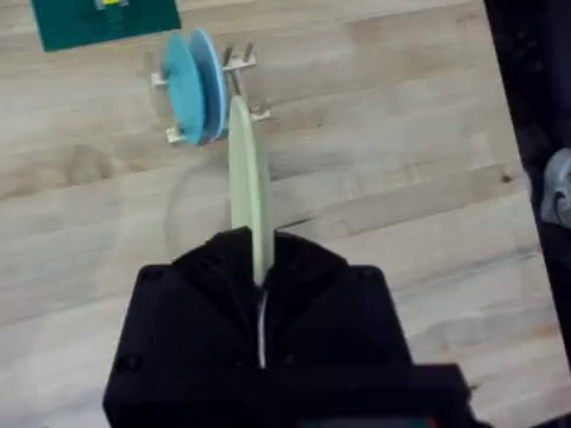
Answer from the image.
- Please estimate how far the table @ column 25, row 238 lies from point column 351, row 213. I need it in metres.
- 0.389 m
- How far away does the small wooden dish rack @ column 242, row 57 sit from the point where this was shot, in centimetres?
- 53.3 cm
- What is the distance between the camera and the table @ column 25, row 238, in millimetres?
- 470 mm
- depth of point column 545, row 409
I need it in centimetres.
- 63.0 cm
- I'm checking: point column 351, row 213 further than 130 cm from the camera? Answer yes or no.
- no
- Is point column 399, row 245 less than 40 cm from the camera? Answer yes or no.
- no
